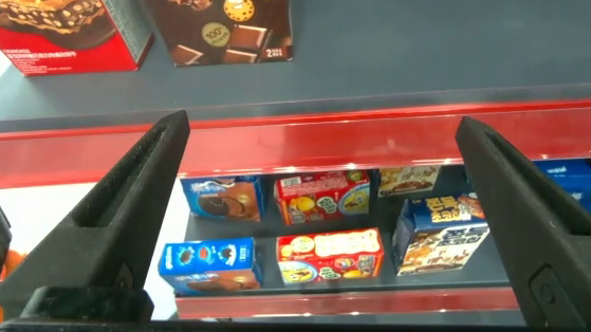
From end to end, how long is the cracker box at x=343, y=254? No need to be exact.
About 141 millimeters.

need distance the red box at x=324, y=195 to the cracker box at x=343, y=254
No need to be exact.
About 98 millimeters.

